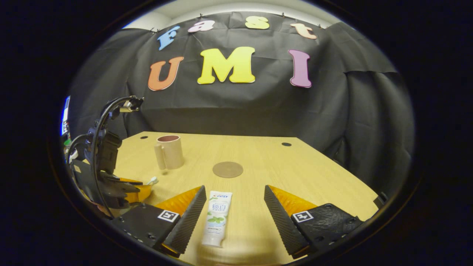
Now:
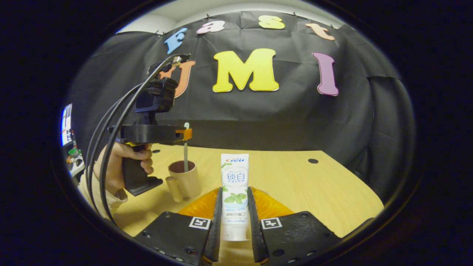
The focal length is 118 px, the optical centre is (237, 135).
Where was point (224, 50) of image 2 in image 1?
[210, 47]
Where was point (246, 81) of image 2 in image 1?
[227, 75]
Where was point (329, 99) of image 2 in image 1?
[302, 90]
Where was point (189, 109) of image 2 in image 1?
[175, 98]
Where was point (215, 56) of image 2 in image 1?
[201, 53]
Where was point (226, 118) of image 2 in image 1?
[208, 106]
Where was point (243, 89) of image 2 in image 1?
[224, 81]
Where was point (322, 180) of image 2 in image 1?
[293, 158]
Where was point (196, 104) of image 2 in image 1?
[182, 94]
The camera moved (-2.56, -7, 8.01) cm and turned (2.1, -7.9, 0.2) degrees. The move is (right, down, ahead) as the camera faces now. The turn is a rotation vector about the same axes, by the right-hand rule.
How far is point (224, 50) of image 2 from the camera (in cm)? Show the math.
Same point in image 1: (210, 47)
Lens distortion: too large to triangulate
Depth by eye ≈ 54.3 cm
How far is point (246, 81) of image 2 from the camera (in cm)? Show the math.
Same point in image 1: (227, 75)
Lens distortion: too large to triangulate
Depth by eye ≈ 56.4 cm
